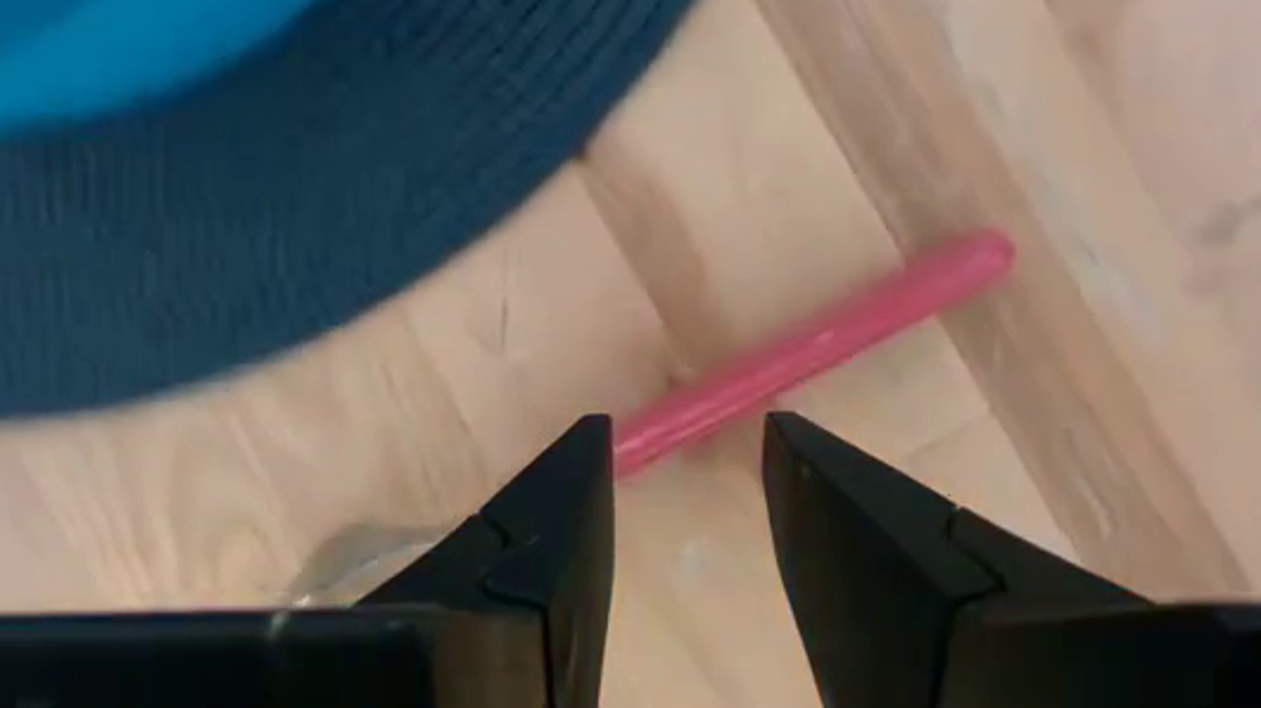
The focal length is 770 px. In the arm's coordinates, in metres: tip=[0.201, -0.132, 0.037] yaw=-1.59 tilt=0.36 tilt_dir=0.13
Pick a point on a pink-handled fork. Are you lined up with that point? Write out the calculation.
Pink-handled fork: pixel (820, 345)
Spot straight below the gripper: (677, 409)
Offset right in the picture ~ 0.027 m
Offset up in the picture ~ 0.012 m
Picture right, in the arm's axes = (cos(yaw), sin(yaw)) = (cos(-1.59), sin(-1.59)) = (-0.019, -1.000)
Picture up, in the arm's axes = (-sin(yaw), cos(yaw)) = (1.000, -0.019)
Move = offset right * picture right + offset up * picture up = 0.027 * (-0.019, -1.000) + 0.012 * (1.000, -0.019) = (0.011, -0.027) m
Target = tip + move = (0.201, -0.132) + (0.011, -0.027) = (0.212, -0.159) m
Distance to move = sqrt(0.011**2 + (-0.027)**2) = 0.029 m
Lined up (within 0.02 m)? 0.029 >= 0.02, so no
